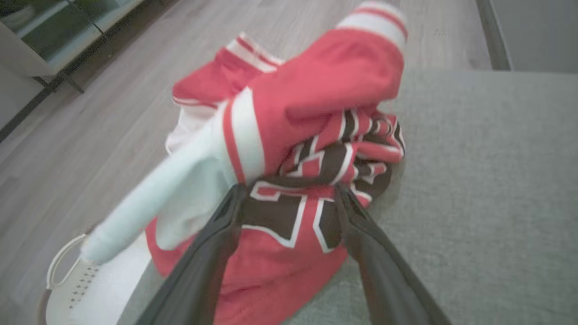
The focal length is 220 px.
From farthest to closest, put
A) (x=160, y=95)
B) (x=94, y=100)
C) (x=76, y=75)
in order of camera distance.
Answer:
(x=76, y=75) > (x=94, y=100) > (x=160, y=95)

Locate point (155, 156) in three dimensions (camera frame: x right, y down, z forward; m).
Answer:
(-0.479, -0.056, 0.777)

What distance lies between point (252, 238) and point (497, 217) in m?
0.148

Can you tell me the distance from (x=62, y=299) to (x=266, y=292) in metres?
0.555

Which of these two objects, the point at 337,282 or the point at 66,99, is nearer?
the point at 337,282

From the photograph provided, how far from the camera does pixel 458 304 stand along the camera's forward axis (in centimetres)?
11.1

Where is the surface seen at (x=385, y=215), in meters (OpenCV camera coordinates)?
(0.064, 0.029, 0.147)

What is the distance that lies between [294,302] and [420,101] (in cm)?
19.9

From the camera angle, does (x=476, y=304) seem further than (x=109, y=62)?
No

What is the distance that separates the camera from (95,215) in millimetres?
694

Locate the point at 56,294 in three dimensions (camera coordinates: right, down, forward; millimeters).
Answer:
(-458, 239, 402)

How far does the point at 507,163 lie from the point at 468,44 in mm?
923

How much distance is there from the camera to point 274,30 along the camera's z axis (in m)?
1.114

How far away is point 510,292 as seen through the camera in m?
0.108

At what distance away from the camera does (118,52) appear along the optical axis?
1404 millimetres

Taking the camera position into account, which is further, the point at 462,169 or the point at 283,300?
the point at 462,169

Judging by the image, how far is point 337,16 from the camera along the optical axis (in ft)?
3.412

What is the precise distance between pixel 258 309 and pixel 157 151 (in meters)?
0.819

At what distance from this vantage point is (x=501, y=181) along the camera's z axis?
0.142m

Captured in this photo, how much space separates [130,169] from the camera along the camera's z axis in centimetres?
77.1

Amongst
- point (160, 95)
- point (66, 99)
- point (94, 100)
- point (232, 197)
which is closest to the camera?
point (232, 197)

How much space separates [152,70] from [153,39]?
0.441m

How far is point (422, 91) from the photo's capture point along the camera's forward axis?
20.5 centimetres
